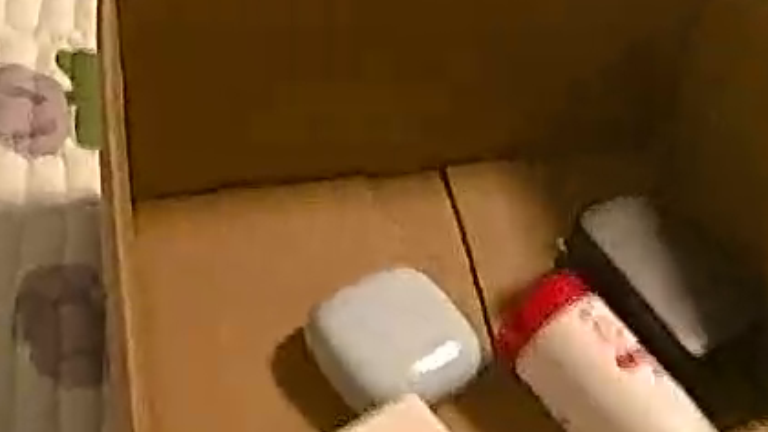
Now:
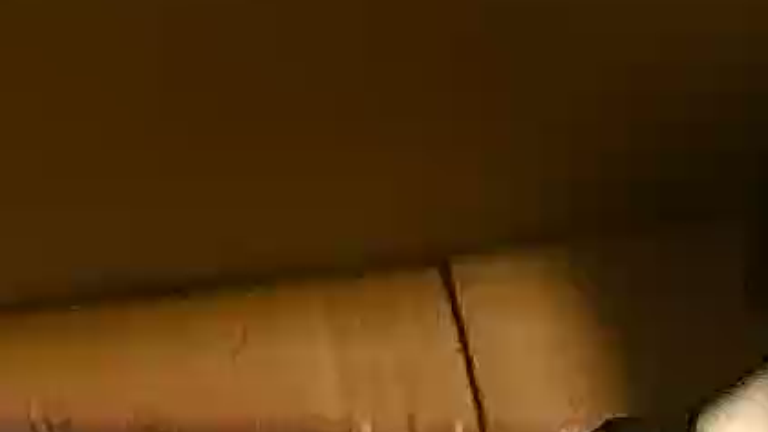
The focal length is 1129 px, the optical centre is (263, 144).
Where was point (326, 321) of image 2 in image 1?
[372, 197]
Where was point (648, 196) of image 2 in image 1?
[562, 122]
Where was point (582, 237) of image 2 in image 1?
[526, 152]
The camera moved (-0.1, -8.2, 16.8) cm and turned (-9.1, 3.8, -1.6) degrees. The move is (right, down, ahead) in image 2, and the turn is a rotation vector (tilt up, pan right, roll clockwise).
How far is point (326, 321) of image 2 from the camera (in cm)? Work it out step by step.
In image 1: (372, 197)
Lens distortion: small
Corrected for the turn = (372, 197) rotated by (9.1, -3.8, 1.6) degrees = (298, 19)
Shift in y = 19 - 321 = -302 px
Pixels from centre = 19 - 144 = -125 px
Depth = (focal length * move down - pixels from centre * move ahead) / shift = (1129 * (-8.2) - (-125) * 16.8) / (-302) = (-9257.8 - (-2100)) / (-302) = -7157.8 / (-302) = 23.7 cm
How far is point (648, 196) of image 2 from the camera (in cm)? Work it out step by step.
In image 1: (562, 122)
Lens distortion: too large to triangulate
Estimated depth ≈ 24.2 cm
